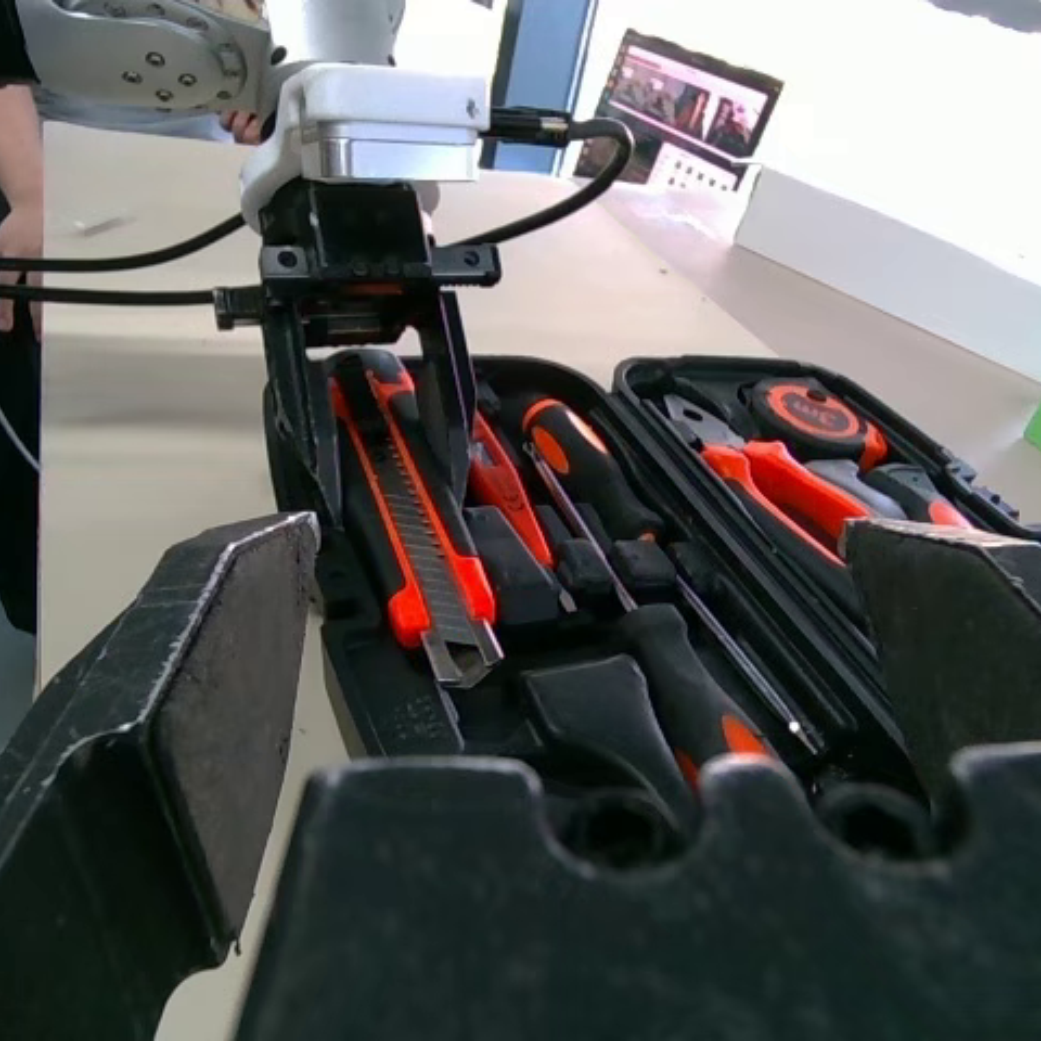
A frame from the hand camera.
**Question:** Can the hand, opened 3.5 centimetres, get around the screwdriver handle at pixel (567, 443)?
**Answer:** Yes

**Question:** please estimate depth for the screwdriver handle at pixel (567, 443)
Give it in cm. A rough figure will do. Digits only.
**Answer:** 31

